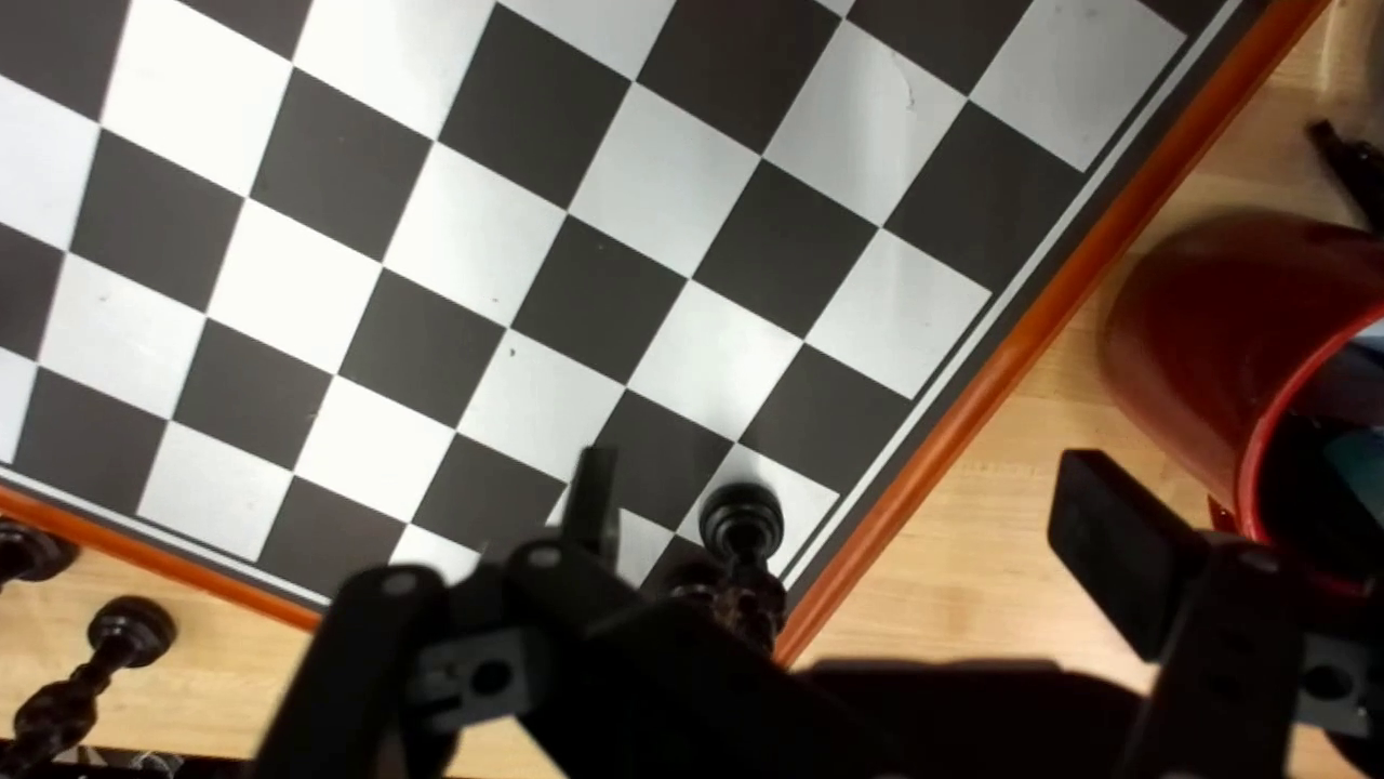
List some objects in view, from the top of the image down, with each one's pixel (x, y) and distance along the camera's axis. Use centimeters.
chessboard: [297, 296]; 23.2 cm
red mug: [1208, 343]; 21.0 cm
black chess piece: [742, 525]; 25.0 cm
black chess piece: [27, 553]; 27.9 cm
black chess piece: [132, 632]; 29.6 cm

